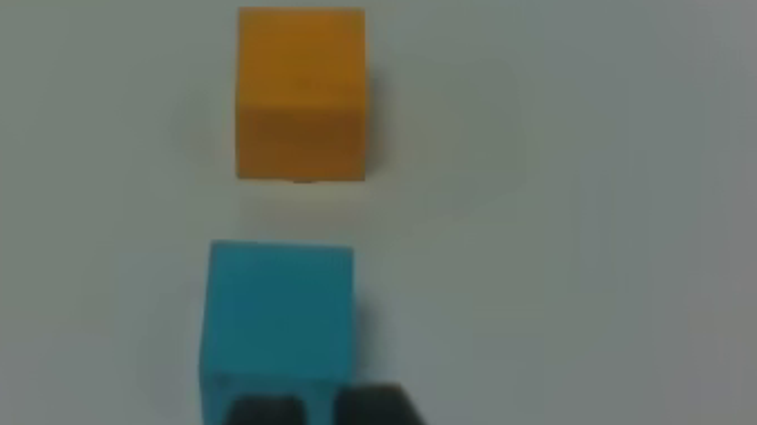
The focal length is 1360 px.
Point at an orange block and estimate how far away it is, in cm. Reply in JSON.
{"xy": [298, 57], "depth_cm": 42.5}
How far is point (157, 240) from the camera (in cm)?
42.8
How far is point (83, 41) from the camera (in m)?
0.479
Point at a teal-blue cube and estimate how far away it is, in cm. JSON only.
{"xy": [281, 314], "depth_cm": 37.1}
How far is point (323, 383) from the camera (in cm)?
36.2
